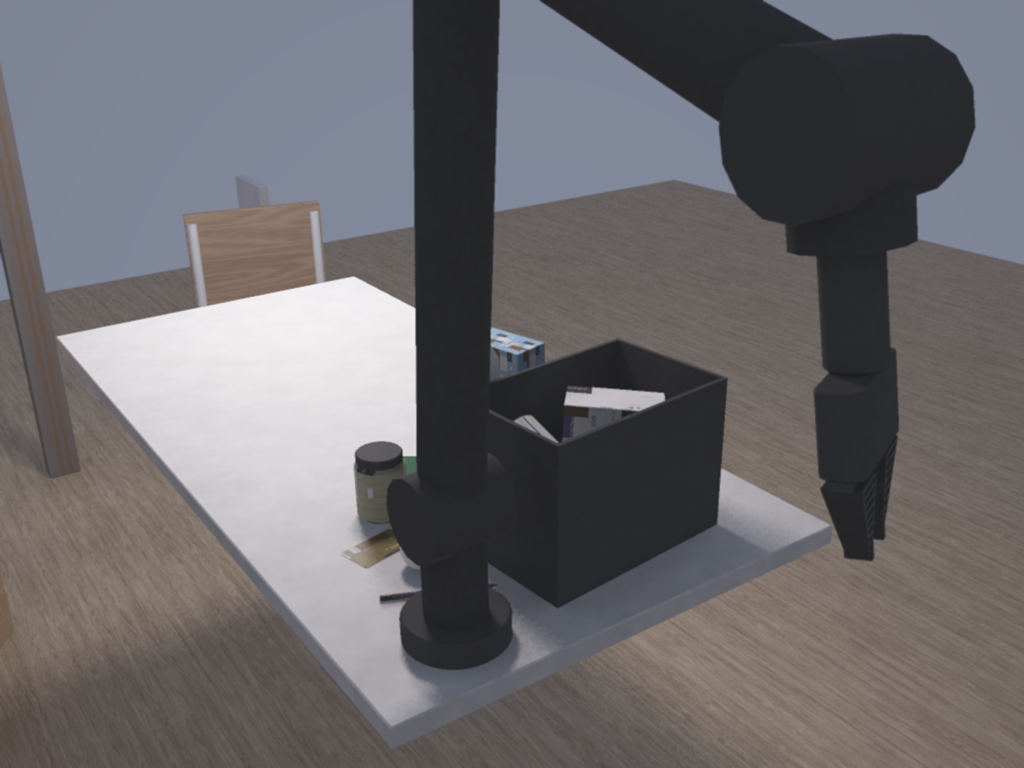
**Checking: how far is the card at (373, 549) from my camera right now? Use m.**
1.41 meters

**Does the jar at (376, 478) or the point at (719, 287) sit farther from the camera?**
The point at (719, 287)

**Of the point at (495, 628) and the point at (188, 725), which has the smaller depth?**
The point at (495, 628)

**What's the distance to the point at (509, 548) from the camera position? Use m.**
1.32 meters

